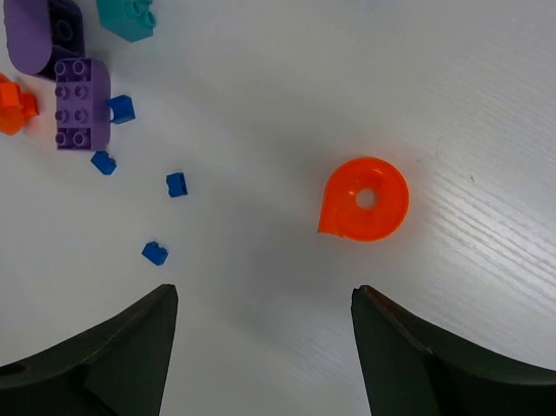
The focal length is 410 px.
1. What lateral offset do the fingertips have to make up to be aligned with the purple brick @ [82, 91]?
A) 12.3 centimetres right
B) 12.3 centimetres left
B
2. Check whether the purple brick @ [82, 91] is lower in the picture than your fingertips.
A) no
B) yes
A
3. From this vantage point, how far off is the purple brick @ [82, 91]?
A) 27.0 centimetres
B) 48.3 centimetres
A
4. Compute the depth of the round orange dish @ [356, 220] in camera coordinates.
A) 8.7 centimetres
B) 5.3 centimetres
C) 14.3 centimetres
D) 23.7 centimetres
D
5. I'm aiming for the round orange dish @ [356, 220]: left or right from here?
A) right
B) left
A
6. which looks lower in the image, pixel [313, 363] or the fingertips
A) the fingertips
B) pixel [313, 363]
B
